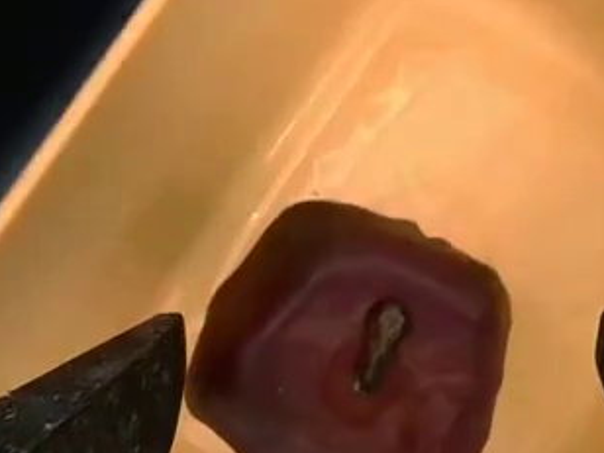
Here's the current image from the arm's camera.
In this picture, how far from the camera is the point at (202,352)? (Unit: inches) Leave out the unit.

5

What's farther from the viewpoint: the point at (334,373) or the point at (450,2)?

point at (450,2)

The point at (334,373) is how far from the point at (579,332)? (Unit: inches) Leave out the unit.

4

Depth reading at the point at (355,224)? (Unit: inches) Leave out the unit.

5

